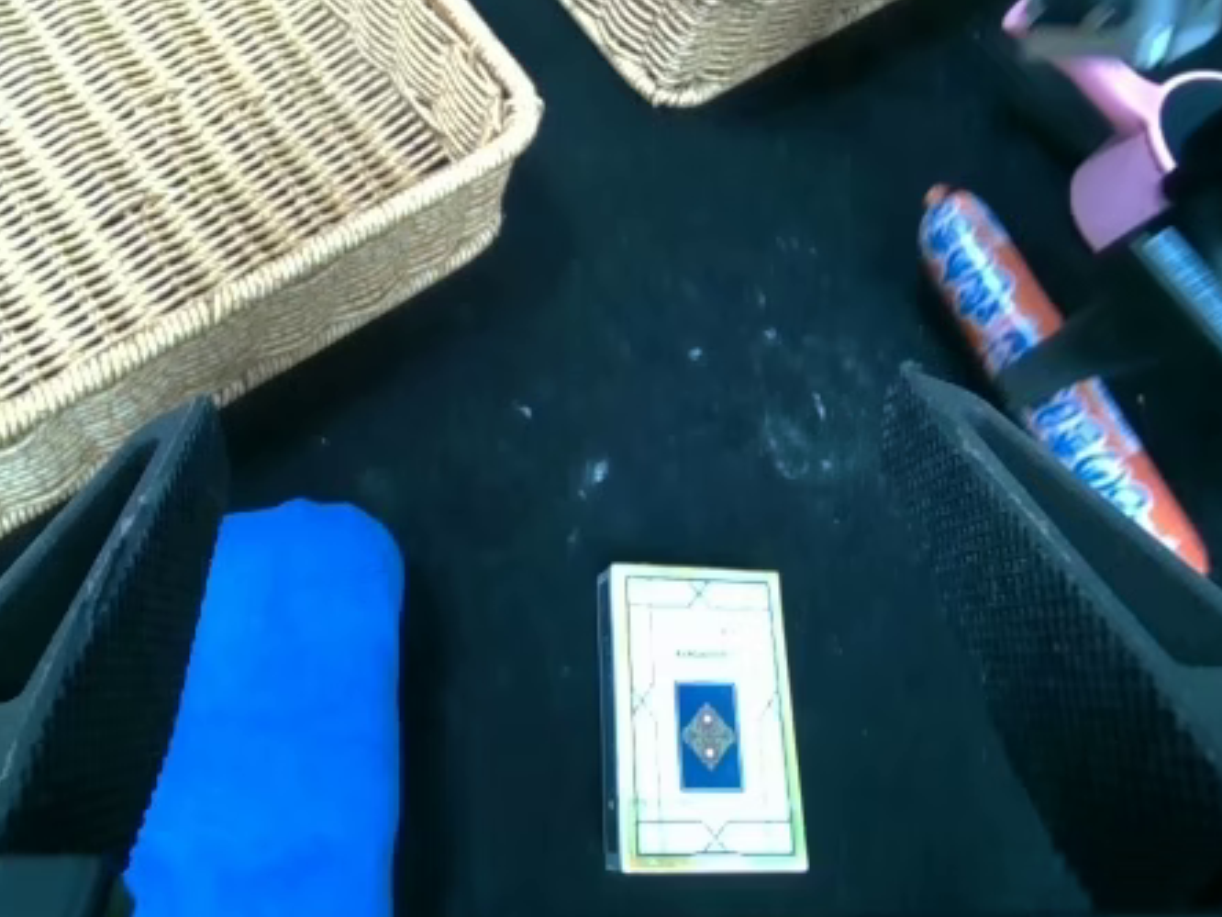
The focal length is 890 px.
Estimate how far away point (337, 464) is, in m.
0.313
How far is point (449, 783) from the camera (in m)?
0.280
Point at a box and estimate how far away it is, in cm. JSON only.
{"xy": [703, 808], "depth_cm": 27.4}
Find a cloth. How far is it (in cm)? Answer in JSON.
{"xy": [262, 857], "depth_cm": 22.2}
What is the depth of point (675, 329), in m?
0.357
